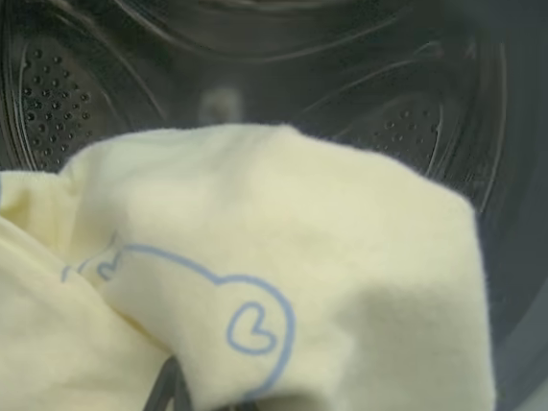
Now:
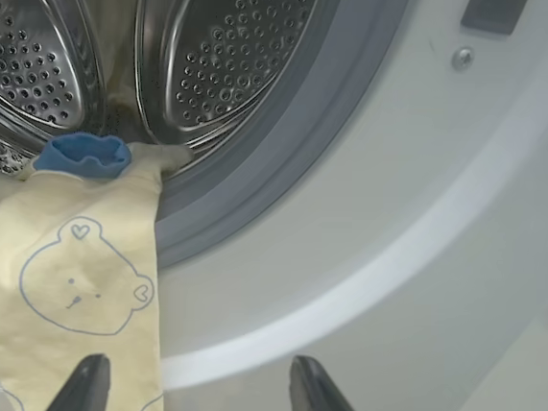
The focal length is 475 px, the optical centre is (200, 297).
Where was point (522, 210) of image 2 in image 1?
out of view
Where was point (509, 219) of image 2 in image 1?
out of view
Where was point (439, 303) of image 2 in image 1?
out of view
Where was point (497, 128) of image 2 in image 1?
out of view
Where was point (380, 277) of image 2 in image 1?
out of view
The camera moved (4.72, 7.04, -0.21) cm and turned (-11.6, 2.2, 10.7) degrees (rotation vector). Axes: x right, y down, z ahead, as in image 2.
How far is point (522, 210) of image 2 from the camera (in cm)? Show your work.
Same point in image 1: out of view, so can't triangulate
Depth by eye ≈ 21.5 cm
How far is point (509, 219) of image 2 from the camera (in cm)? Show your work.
Same point in image 1: out of view, so can't triangulate
Depth by eye ≈ 21.8 cm
